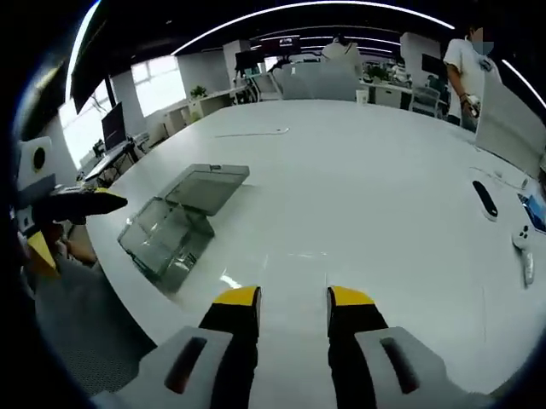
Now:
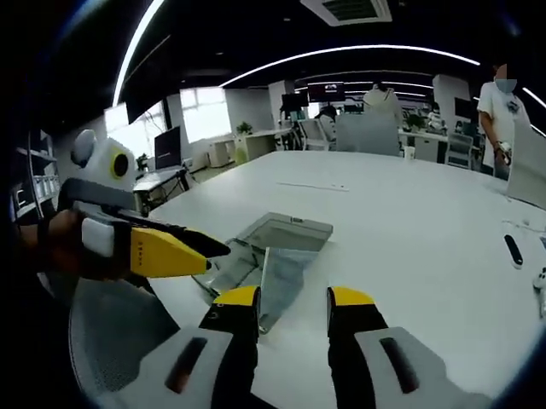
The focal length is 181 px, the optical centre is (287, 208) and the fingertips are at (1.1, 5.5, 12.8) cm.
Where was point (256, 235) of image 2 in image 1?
[176, 190]
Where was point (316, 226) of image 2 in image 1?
[233, 170]
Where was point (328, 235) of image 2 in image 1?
[242, 178]
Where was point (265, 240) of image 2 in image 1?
[186, 193]
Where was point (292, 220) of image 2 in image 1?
[211, 168]
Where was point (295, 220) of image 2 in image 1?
[214, 167]
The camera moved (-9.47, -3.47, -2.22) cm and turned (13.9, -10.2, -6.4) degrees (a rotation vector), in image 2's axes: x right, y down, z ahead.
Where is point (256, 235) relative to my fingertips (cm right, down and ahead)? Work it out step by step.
In image 1: (176, 190)
Lens distortion: too large to triangulate
Estimated depth ~ 36.9 cm
Right of the camera ~ -6.5 cm
Down from the camera ~ 5.6 cm
From the fingertips = (right, down, depth) - fingertips = (-6.5, 5.6, 36.9) - (1.1, 5.5, 12.8) = (-7.6, 0.1, 24.1) cm
Would closing now pinch that exact spot? no
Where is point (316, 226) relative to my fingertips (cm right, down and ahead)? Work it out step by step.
In image 1: (233, 170)
Lens distortion: small
With the camera's turn undone = (233, 170) rotated by (-13.9, 10.2, 6.4) degrees = (269, 211)
Shift in x = 269 - 316 = -47 px
Pixels from centre = 269 - 287 = -18 px
Depth = (focal length * move right - pixels from centre * move ahead) / shift = (181 * (-9.47) - (-18) * (-2.22)) / (-47) = (-1714.07 - 39.96) / (-47) = -1754.03 / (-47) = 37.3 cm
Right of the camera = (x - centre x) * depth / focal length = (316 - 287) * 37.3 / 181 = 6.0 cm
Down from the camera = (y - centre y) * depth / focal length = (226 - 208) * 37.3 / 181 = 3.7 cm
From the fingertips = (right, down, depth) - fingertips = (6.0, 3.7, 37.3) - (1.1, 5.5, 12.8) = (4.9, -1.8, 24.5) cm
Would closing now pinch that exact spot? no
